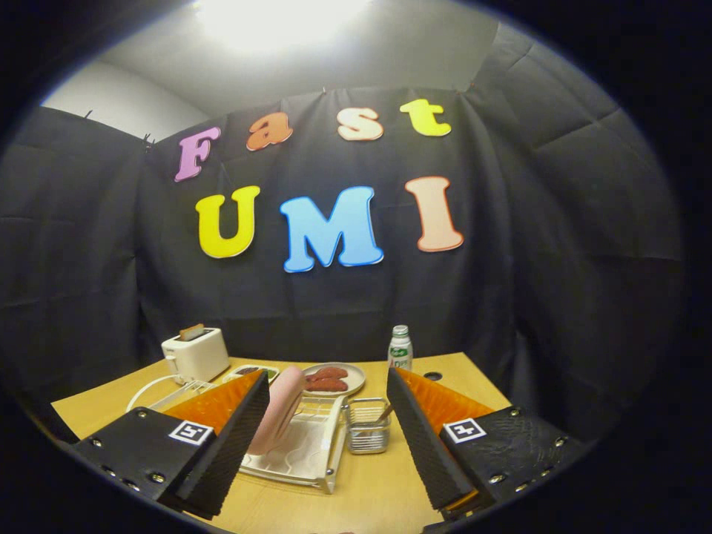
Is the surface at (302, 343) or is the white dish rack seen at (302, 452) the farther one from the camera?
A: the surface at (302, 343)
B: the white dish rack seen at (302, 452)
A: the surface at (302, 343)
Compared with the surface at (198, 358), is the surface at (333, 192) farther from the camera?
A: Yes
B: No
A: Yes
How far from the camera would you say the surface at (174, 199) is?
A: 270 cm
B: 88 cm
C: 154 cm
B: 88 cm
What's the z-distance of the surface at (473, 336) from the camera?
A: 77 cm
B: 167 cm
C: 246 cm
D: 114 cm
A: 77 cm
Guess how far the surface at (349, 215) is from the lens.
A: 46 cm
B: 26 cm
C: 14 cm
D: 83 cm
D: 83 cm
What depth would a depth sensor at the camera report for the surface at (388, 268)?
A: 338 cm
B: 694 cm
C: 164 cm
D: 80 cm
D: 80 cm
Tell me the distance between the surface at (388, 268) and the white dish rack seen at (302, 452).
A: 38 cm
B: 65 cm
B: 65 cm
